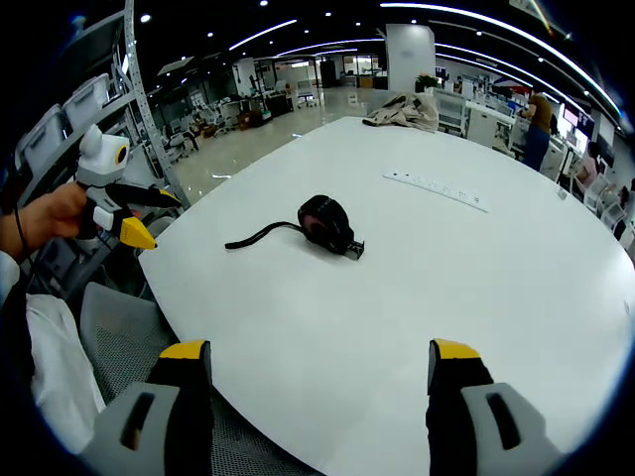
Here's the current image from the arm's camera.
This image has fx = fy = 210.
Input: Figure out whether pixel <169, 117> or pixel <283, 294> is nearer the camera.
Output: pixel <283, 294>
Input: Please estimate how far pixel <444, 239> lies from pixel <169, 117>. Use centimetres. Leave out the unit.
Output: 590.8
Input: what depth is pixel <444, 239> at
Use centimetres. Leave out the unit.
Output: 34.8
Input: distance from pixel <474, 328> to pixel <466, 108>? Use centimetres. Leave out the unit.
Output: 322.5
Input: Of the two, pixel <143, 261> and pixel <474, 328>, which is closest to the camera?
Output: pixel <474, 328>
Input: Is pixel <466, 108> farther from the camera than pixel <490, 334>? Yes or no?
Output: yes
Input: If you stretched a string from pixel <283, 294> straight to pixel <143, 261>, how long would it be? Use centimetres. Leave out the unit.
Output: 43.5
